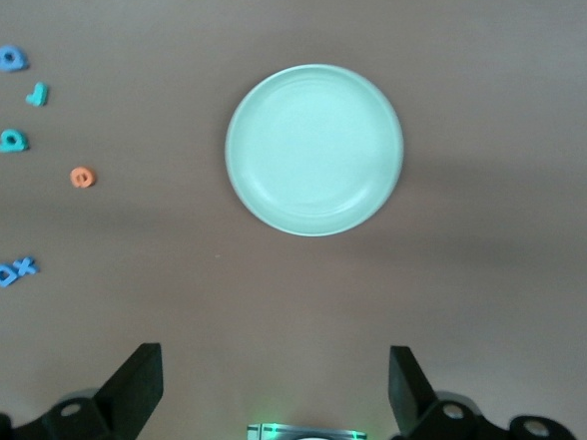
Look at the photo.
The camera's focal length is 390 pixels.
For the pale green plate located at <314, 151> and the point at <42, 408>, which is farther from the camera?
the point at <42, 408>
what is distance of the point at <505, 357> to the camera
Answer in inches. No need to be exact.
22 inches
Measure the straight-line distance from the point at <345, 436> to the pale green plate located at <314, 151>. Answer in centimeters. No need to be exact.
47 centimeters
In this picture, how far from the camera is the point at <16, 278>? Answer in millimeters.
544 millimeters
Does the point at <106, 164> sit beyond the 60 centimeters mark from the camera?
no
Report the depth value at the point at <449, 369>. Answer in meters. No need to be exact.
0.57 meters
